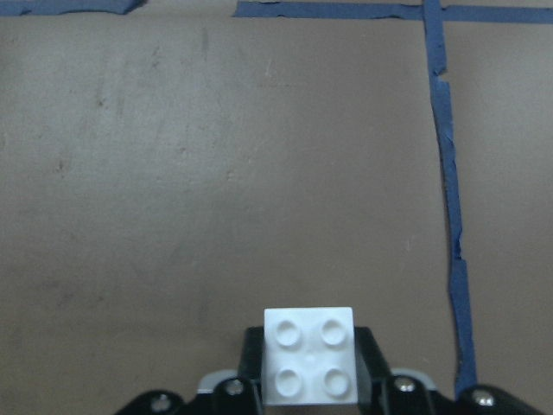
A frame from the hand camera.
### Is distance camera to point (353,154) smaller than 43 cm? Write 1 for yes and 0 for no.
1

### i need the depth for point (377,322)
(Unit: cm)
Approximately 17.4 cm

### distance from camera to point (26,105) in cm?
Approximately 20.0 cm

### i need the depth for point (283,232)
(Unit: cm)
Approximately 18.4 cm

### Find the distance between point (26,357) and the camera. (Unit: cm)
Approximately 17.0 cm

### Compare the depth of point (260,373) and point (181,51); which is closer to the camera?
Point (260,373)

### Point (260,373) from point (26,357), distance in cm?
Approximately 11.2 cm

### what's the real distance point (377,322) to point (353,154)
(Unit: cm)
Approximately 7.8 cm

